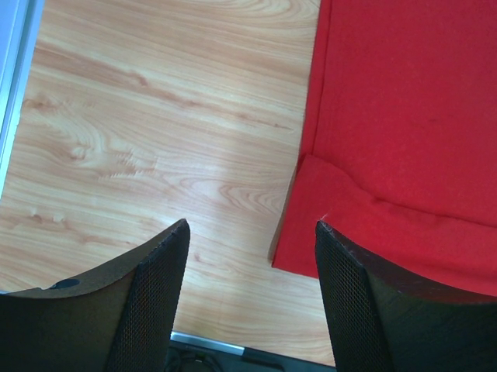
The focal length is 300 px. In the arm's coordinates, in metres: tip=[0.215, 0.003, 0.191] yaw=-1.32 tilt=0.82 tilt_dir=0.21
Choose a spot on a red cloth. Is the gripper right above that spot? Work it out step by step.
Red cloth: pixel (397, 170)
Going straight down, the gripper lands at: (245, 200)
Gap right in the picture ≈ 0.171 m
Gap up in the picture ≈ 0.034 m
Picture right, in the arm's axes = (cos(yaw), sin(yaw)) = (cos(-1.32), sin(-1.32)) = (0.248, -0.969)
Picture up, in the arm's axes = (-sin(yaw), cos(yaw)) = (0.969, 0.248)
Move = gap right · picture right + gap up · picture up = 0.171 · (0.248, -0.969) + 0.034 · (0.969, 0.248) = (0.075, -0.157) m
Target = tip + move = (0.215, 0.003) + (0.075, -0.157) = (0.290, -0.154) m
Distance to move = √(0.075² + (-0.157)²) = 0.174 m
Lined up (within 0.02 m)? 0.174 ≥ 0.02, so no
